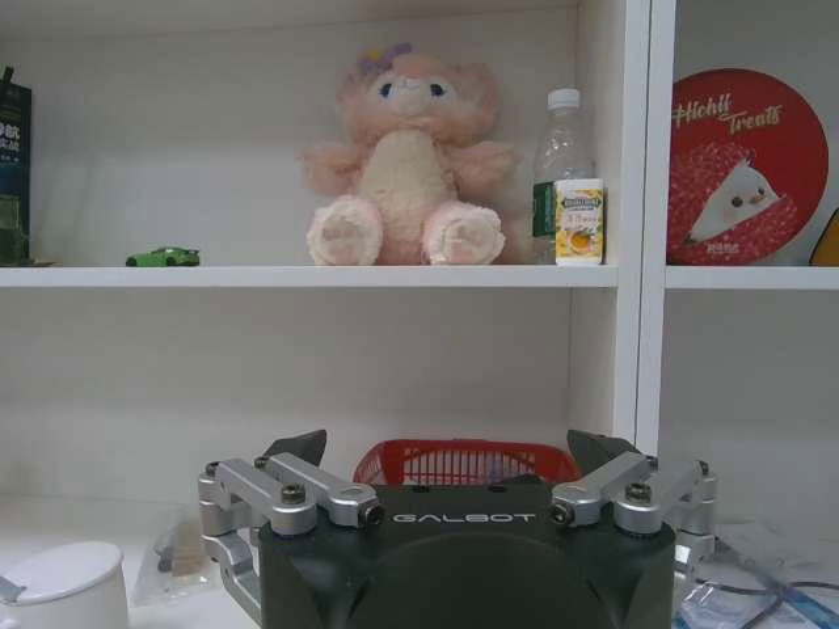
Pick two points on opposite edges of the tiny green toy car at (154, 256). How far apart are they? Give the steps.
True size ~ 8.2 cm
Edge pixels: (127, 256), (199, 256)
Size in the image = 199 - 127 = 72 px
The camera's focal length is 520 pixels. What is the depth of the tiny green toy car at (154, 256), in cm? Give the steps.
Distance = focal length * true size / size in the image = 520 * 8.2 / 72 = 59.2 cm
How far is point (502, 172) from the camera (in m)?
0.562
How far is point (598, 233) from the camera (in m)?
0.470
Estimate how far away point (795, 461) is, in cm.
65.5
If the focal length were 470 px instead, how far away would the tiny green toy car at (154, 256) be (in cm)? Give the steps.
Distance = focal length * true size / size in the image = 470 * 8.2 / 72 = 53.5 cm
